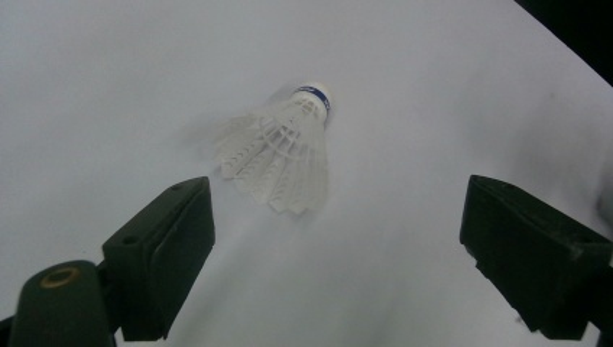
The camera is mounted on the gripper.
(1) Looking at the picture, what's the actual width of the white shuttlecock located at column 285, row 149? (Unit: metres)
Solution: ~0.070 metres.
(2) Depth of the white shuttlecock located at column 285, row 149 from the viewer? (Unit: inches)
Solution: ~7.8 inches.
